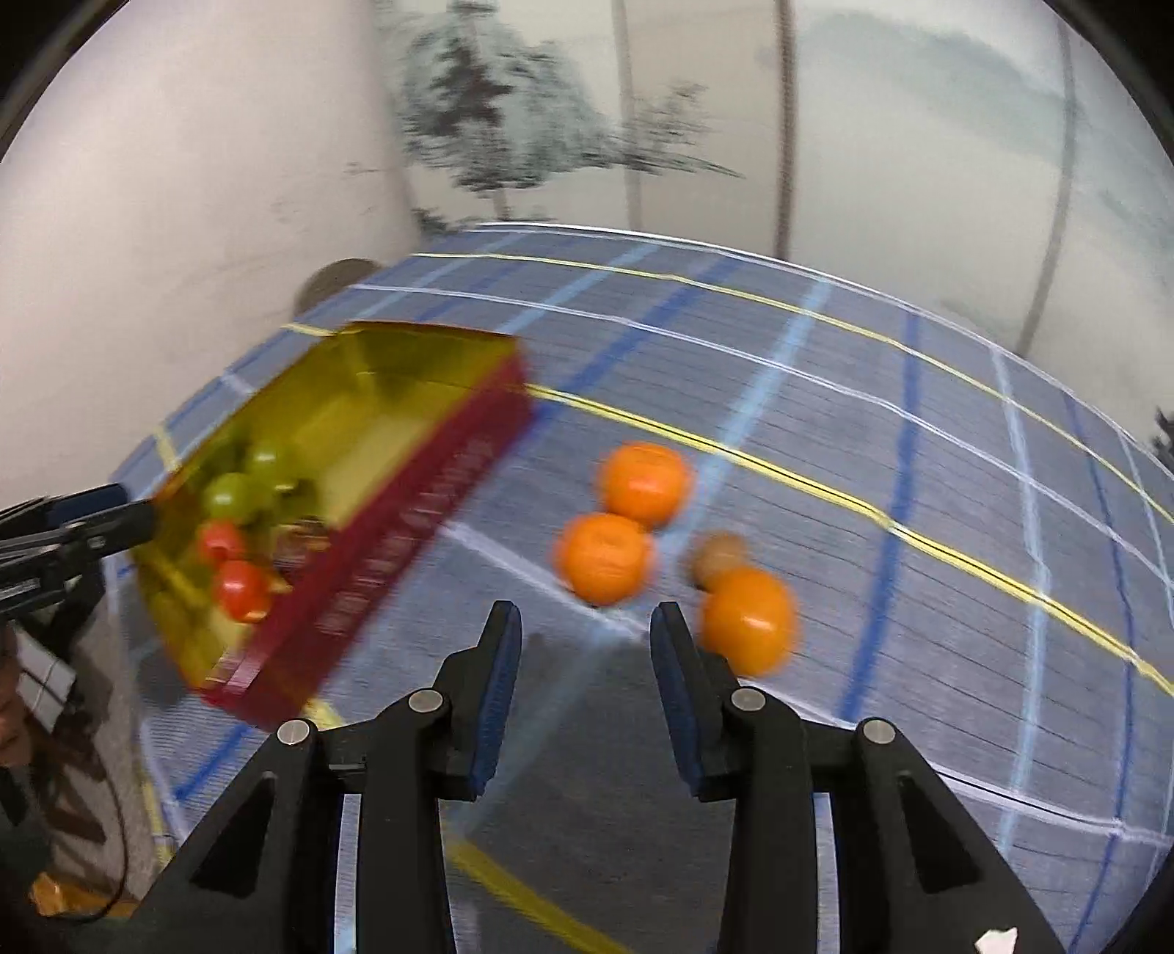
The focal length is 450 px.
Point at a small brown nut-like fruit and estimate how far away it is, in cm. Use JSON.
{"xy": [719, 551], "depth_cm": 16.8}
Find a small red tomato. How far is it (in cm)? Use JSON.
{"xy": [242, 584], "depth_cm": 17.0}
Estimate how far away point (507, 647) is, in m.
0.098
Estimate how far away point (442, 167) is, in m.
1.210
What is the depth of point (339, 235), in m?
1.310
